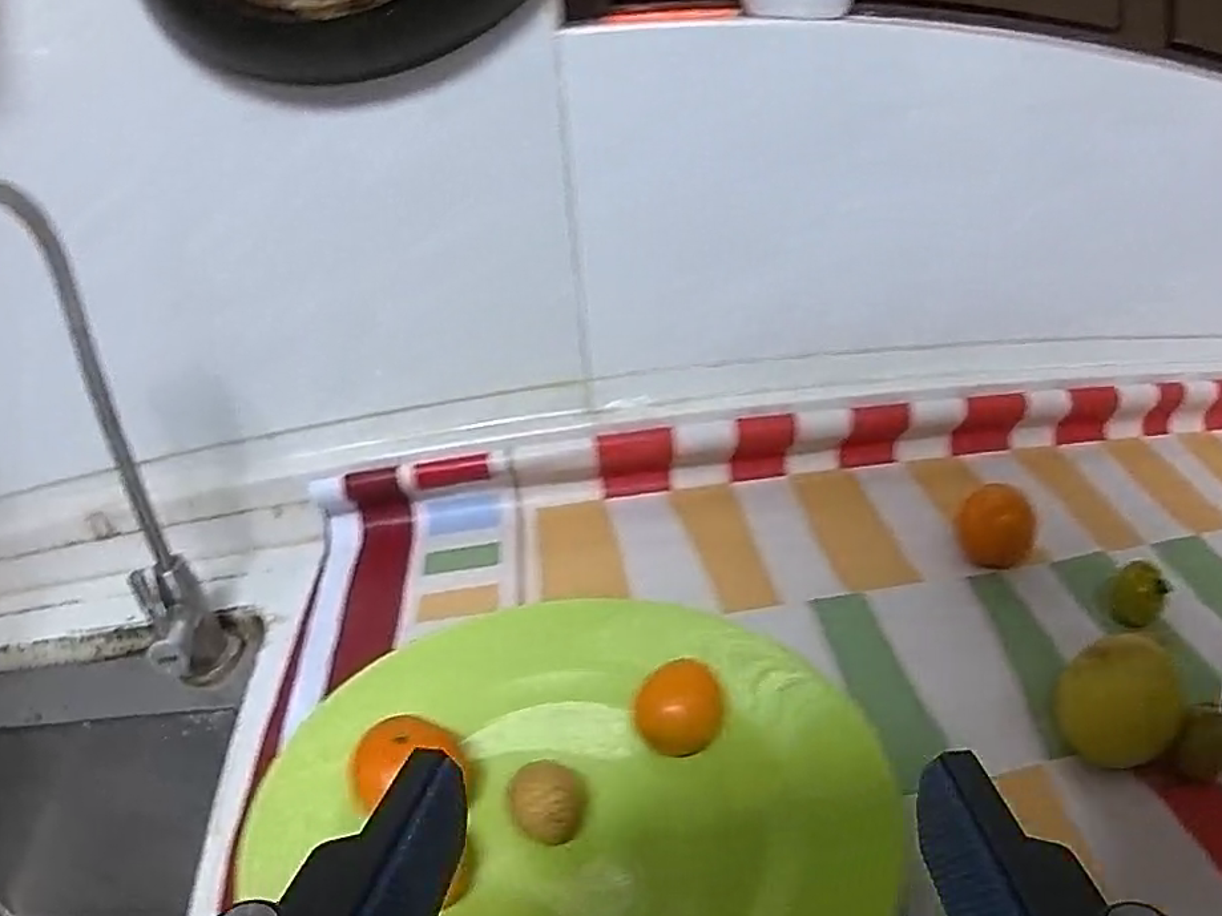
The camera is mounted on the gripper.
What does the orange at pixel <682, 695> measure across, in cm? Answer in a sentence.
Side to side, the width of the orange at pixel <682, 695> is about 3.2 cm.

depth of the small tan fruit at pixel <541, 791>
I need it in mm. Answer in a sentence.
The small tan fruit at pixel <541, 791> has a depth from the camera of 250 mm.

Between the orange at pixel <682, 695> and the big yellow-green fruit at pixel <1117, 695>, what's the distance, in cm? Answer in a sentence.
The straight-line distance between the orange at pixel <682, 695> and the big yellow-green fruit at pixel <1117, 695> is 15.3 cm.

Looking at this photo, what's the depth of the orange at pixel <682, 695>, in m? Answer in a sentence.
In this image, the depth of the orange at pixel <682, 695> is roughly 0.278 m.

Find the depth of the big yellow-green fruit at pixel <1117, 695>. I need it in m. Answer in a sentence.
The big yellow-green fruit at pixel <1117, 695> lies at roughly 0.253 m from the camera.

